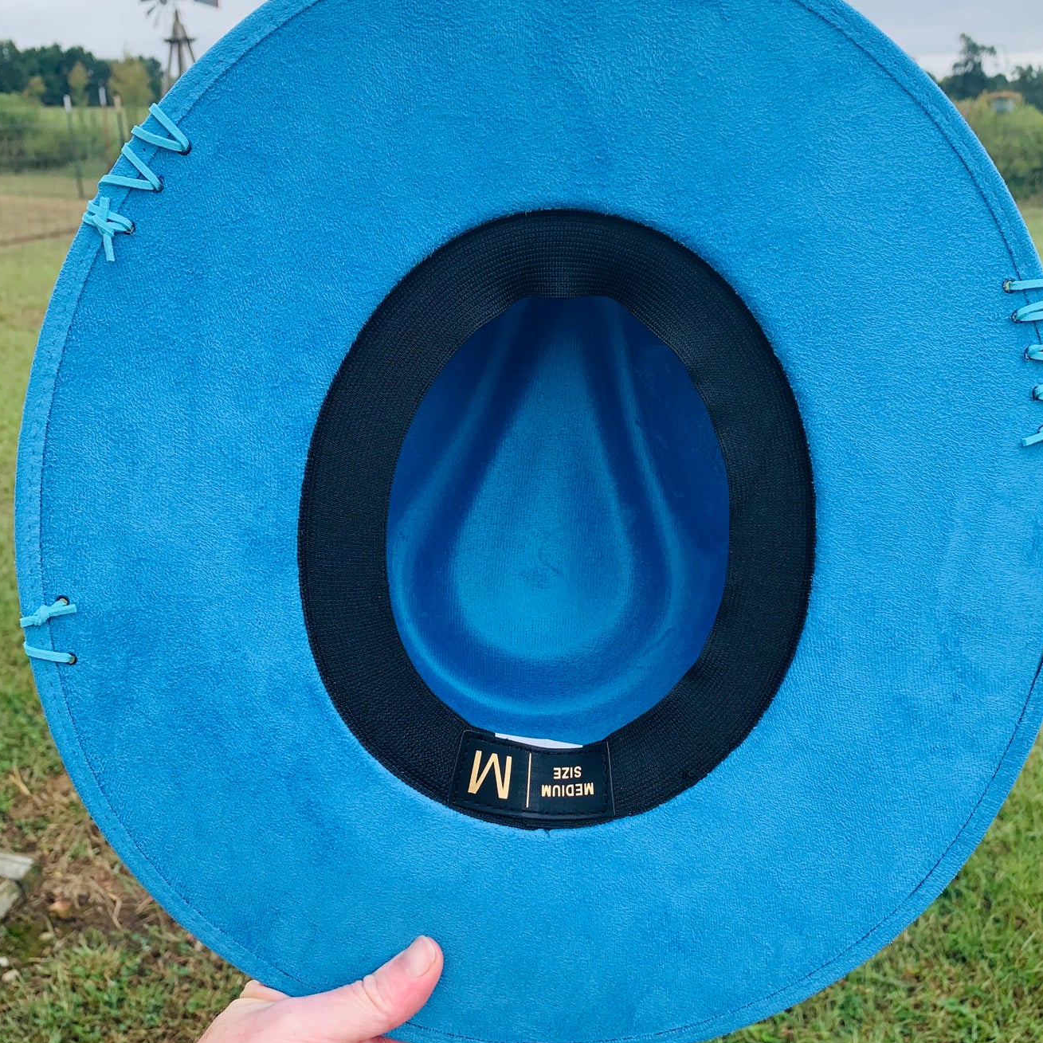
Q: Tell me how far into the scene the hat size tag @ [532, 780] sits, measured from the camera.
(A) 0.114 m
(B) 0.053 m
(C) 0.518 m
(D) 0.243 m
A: C
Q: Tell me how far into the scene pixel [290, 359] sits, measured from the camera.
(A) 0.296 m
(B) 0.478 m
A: B
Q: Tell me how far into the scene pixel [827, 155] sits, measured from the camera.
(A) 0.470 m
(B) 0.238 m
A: A
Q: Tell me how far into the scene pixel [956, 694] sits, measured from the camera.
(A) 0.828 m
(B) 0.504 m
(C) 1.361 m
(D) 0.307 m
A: B
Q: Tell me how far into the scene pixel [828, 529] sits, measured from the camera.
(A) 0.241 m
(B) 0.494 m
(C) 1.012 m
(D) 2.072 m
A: B
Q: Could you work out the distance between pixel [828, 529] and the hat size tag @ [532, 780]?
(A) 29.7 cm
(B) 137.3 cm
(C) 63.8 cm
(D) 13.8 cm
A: D
